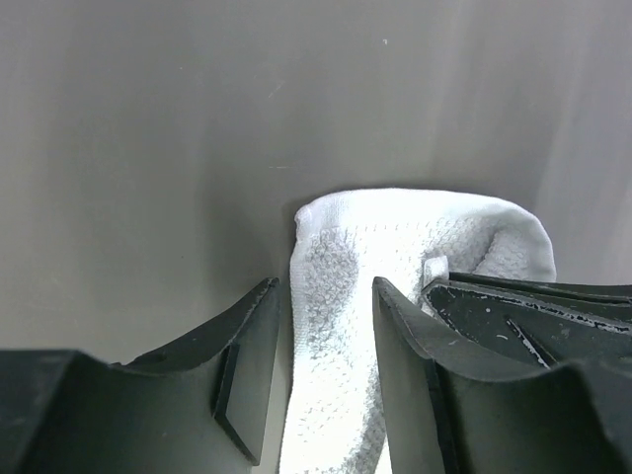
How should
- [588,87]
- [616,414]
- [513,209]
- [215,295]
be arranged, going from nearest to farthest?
1. [616,414]
2. [215,295]
3. [513,209]
4. [588,87]

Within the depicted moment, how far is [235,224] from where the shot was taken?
139 mm

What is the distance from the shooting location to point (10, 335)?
0.383ft

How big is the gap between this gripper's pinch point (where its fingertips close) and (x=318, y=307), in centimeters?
1.4

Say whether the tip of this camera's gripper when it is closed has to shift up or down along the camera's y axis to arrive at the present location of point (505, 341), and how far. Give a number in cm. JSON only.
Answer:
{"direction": "down", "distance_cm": 2.4}

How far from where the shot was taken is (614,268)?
257 mm

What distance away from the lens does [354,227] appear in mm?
157

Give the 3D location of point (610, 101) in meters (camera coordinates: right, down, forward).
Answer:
(0.162, -0.076, 0.213)

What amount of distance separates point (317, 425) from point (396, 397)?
88 millimetres

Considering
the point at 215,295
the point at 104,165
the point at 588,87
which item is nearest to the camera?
the point at 104,165

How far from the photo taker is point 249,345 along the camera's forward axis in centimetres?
9.8

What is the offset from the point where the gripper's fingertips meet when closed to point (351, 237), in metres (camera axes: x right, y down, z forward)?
(0.011, -0.019, 0.008)

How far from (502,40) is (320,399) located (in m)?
0.179

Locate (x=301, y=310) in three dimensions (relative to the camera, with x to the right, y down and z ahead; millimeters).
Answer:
(-8, 29, 156)

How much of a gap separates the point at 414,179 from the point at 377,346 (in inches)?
2.90

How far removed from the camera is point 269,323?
128 mm

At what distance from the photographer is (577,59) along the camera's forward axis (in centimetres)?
19.3

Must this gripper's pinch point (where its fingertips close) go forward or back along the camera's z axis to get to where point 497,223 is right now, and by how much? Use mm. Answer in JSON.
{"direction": "forward", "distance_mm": 35}

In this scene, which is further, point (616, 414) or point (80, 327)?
point (80, 327)

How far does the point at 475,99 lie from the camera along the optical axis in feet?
0.563

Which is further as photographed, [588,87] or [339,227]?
[588,87]

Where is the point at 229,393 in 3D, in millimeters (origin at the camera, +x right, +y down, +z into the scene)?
(-19, 32, 79)

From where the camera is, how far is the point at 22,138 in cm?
10.7

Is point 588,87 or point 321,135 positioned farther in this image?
point 588,87

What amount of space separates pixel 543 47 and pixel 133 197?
0.193m

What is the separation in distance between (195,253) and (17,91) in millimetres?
67
